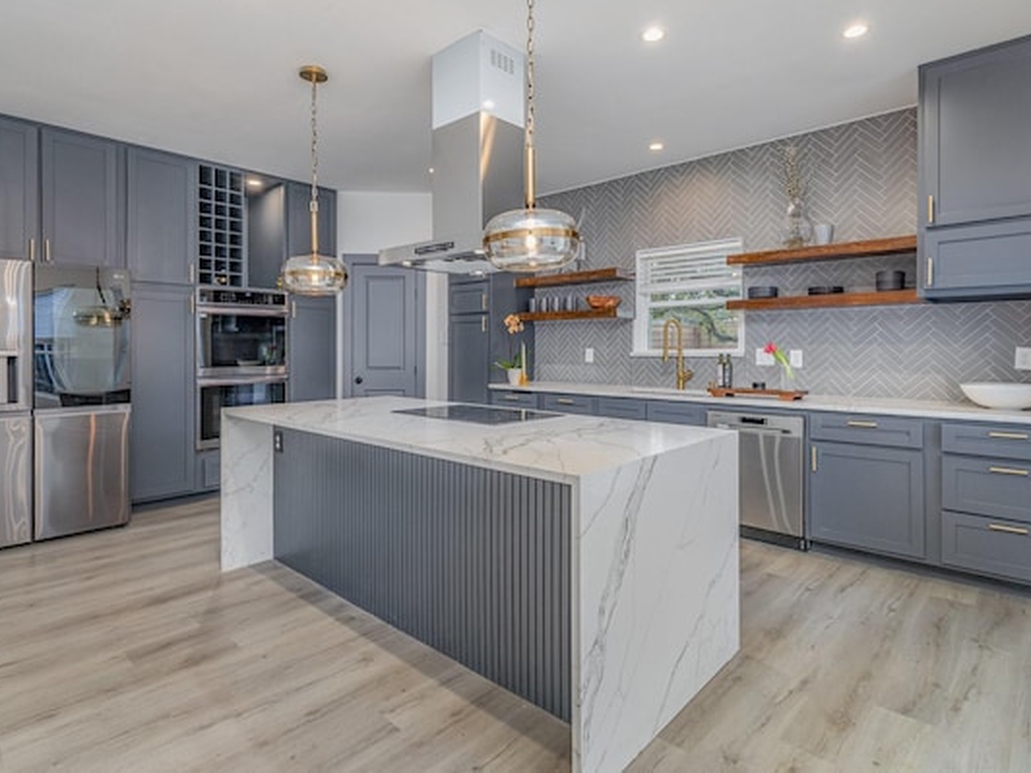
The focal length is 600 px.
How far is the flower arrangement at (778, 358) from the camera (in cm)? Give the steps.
Edge pixels: (764, 345), (793, 377)
Actual size ≈ 29.9 cm
Size in the image = √((793 − 764)² + (377 − 345)²) = 43 px
Depth = focal length × actual size / size in the image = 600 × 29.9 / 43 = 417.2 cm
